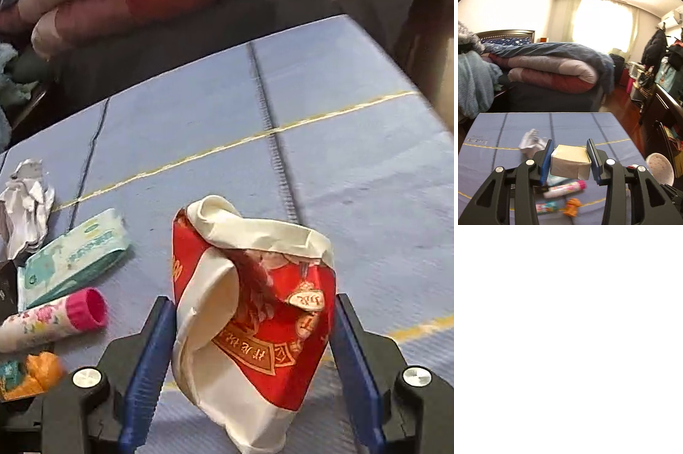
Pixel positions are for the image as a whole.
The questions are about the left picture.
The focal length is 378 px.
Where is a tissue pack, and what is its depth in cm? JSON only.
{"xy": [77, 253], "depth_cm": 22.4}
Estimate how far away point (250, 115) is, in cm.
27.7
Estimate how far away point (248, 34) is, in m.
0.440
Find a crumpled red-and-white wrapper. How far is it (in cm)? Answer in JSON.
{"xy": [256, 315], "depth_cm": 10.4}
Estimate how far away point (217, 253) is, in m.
0.107
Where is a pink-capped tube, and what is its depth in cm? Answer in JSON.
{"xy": [50, 321], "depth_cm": 18.8}
